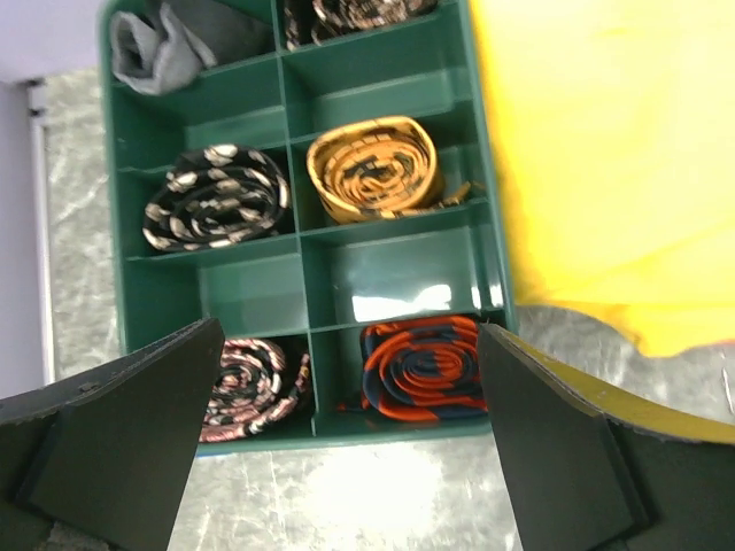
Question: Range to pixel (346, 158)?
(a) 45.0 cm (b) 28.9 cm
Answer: (b)

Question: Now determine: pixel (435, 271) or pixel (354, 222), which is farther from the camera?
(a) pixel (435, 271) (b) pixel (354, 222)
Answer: (a)

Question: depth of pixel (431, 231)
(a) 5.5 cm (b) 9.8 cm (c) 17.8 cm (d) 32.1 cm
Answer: (d)

